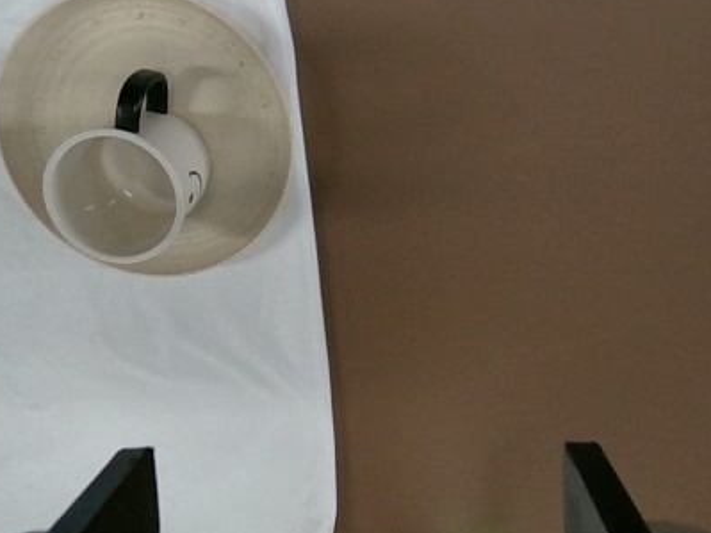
Input: what is distance of point 617,352 to the camera
Options: 864 millimetres | 594 millimetres
Output: 594 millimetres
Input: How much more distant from the viewpoint is point 6,403 than point 127,84?
Options: 200 millimetres | 120 millimetres
Output: 200 millimetres
Input: Distance, point 624,184 to point 617,352?
Options: 261 millimetres | 445 millimetres | 154 millimetres
Output: 154 millimetres
